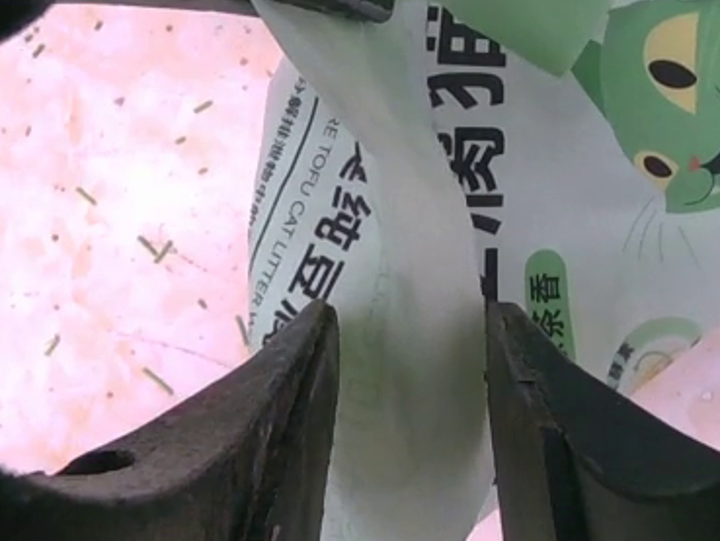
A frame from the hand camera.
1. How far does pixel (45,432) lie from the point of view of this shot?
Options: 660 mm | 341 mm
341 mm
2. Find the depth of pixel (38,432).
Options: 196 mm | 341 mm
341 mm
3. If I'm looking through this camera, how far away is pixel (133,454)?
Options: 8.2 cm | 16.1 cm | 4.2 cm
8.2 cm
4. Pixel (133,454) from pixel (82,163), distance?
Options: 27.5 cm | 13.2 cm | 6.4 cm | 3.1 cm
27.5 cm
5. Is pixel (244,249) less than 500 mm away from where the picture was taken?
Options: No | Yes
Yes
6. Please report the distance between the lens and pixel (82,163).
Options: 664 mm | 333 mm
333 mm
